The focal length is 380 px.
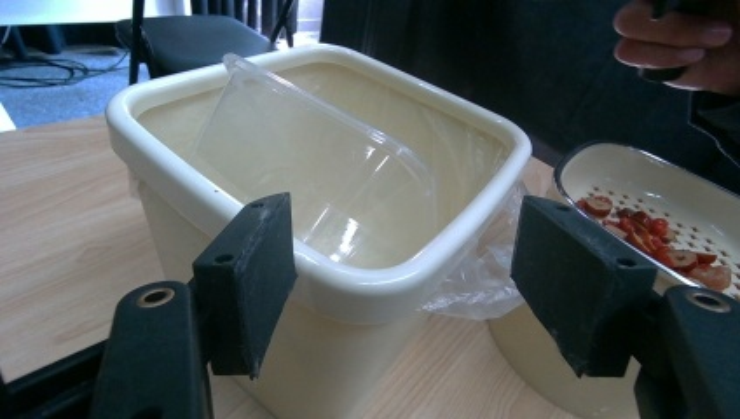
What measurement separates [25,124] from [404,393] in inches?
64.92

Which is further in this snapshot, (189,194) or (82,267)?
(82,267)

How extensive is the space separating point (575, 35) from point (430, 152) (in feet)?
3.780

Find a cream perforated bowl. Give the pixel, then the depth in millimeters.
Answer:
(644, 171), 276 millimeters

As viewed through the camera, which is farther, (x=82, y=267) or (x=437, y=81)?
(x=437, y=81)

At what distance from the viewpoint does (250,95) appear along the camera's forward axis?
16.6cm

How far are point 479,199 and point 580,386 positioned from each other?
0.542 ft

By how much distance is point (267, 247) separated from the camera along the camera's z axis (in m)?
0.078

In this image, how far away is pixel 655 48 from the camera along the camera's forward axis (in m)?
0.190

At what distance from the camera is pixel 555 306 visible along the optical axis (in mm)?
83

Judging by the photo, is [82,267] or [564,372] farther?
[82,267]

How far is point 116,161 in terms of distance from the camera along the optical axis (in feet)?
1.139

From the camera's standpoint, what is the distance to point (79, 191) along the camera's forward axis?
1.020 feet

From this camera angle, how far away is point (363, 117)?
0.260 m

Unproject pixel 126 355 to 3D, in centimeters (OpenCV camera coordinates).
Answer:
(-3.3, 2.0, 5.1)

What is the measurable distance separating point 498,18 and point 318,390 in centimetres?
137.6

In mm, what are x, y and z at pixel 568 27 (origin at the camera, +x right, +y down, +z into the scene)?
(591, -547, 1123)

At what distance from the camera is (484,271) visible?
0.510ft

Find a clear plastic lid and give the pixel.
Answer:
(315, 164)
